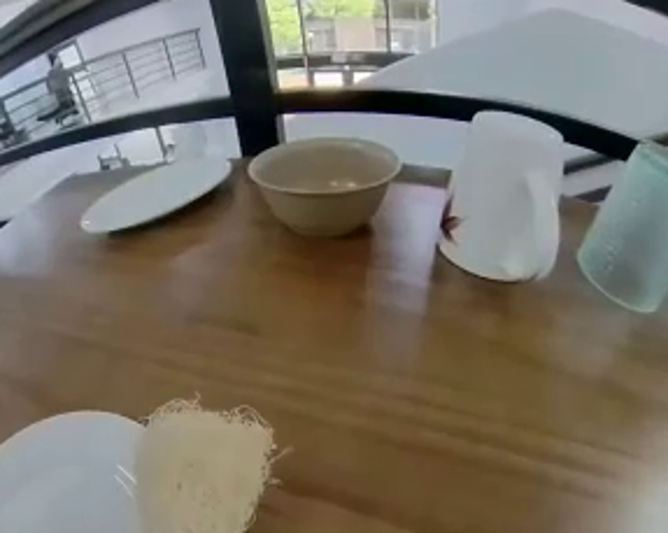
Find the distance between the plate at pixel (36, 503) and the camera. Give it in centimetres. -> About 10.4 centimetres from the camera.
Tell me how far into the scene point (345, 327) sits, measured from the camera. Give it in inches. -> I'd estimate 8.7 inches.
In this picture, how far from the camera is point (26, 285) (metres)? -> Estimated at 0.264 metres.
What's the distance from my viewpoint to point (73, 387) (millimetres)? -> About 170 millimetres.
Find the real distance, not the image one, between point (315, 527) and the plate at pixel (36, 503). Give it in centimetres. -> 14.4 centimetres or so.
